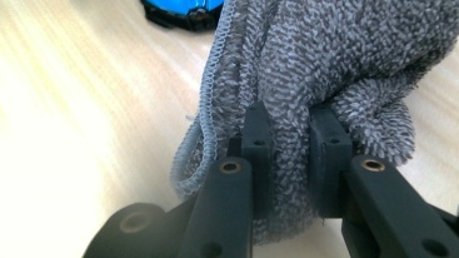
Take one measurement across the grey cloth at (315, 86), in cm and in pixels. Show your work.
Actual size ≈ 7.3 cm
Edges: (210, 54), (410, 115)
Apparent size = √((410 - 210)² + (115 - 54)²) = 209 px
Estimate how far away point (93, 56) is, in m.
0.150
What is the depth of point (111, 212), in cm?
12.1
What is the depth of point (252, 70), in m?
0.093
